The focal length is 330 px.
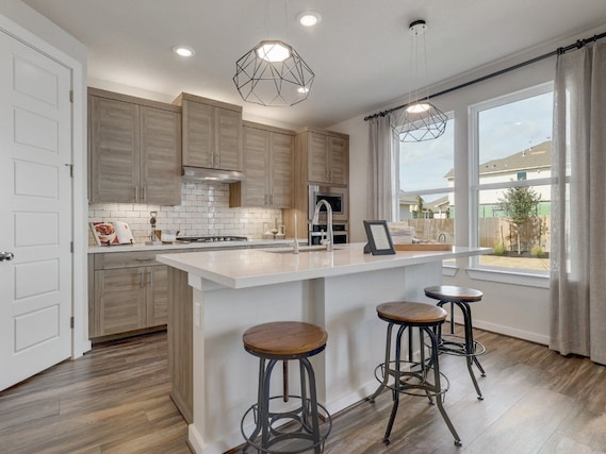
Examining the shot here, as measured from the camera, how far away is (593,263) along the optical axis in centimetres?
274

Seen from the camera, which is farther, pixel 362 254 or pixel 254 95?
pixel 254 95

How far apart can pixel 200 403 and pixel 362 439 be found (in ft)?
2.85

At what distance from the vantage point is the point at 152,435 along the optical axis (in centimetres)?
178

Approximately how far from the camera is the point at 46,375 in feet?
8.24

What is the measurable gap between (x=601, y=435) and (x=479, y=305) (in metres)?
1.91

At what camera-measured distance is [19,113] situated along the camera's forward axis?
239 centimetres

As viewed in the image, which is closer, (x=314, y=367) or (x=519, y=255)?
(x=314, y=367)

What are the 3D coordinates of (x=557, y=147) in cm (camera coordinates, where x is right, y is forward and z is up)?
(225, 296, 70)

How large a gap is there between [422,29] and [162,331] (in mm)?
3858

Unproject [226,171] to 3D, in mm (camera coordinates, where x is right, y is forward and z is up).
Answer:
(-961, 4135, 691)

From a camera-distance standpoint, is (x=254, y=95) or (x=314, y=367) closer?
(x=314, y=367)

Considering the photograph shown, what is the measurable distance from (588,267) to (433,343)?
6.37 feet

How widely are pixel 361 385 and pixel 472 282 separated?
221cm

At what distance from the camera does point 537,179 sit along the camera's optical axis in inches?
129

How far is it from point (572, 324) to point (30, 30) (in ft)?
16.3

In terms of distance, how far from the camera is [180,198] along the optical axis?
3.88 meters

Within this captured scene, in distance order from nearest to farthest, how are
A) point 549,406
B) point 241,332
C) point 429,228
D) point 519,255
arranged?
point 241,332
point 549,406
point 519,255
point 429,228

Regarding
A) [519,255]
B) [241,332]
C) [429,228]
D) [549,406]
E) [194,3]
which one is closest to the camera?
[241,332]

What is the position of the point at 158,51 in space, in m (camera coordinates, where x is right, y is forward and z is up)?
(-1.38, 3.14, 1.67)

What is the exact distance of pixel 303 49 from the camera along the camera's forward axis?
314 centimetres

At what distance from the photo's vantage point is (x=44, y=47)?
2.56 meters

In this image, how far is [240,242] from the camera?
402cm
